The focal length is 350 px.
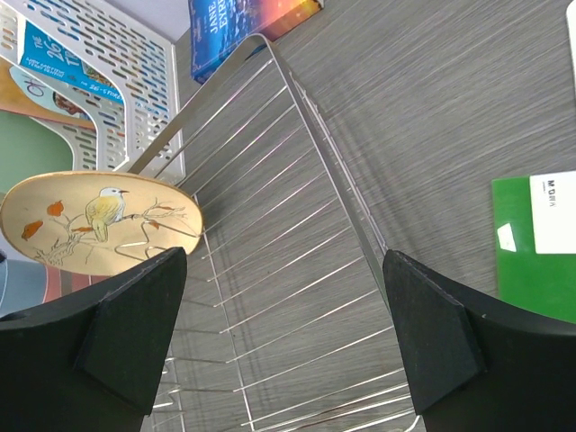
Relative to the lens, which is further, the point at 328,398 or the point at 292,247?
the point at 292,247

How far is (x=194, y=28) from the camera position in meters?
0.510

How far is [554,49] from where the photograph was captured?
10.01 inches

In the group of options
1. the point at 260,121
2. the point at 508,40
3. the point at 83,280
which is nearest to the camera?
the point at 508,40

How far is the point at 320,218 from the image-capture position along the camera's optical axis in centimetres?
35.4

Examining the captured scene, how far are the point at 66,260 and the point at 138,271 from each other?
37.6cm

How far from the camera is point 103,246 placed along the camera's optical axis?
42.1cm

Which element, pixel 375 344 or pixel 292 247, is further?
pixel 292 247

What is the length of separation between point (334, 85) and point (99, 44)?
335mm

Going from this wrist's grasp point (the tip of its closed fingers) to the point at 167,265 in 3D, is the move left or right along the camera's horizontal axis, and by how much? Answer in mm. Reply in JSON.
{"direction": "left", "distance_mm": 41}

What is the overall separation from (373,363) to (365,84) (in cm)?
26.1

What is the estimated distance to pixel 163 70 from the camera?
1.811ft

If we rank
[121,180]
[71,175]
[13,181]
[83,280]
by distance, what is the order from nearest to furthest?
[71,175]
[121,180]
[83,280]
[13,181]

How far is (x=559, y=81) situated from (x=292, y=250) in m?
0.260

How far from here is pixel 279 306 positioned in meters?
0.368

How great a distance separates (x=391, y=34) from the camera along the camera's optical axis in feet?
1.114

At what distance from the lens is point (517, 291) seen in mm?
237

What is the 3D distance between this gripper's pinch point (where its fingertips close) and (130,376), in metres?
0.071

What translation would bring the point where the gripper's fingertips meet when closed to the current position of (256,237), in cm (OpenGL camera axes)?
(-3.4, -0.7, -25.4)

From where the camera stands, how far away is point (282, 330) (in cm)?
36.1

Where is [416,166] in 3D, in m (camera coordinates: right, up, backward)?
(0.110, 0.043, -0.304)

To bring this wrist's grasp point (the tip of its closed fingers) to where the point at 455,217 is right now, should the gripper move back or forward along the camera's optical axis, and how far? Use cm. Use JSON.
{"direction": "forward", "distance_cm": 12.8}

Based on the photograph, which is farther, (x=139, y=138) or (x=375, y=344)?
(x=139, y=138)

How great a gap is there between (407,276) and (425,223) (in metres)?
0.187

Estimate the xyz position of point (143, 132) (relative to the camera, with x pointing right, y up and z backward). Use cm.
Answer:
(-19.8, 11.3, -47.8)

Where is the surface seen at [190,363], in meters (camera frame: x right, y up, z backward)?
(-0.123, -0.184, -0.437)
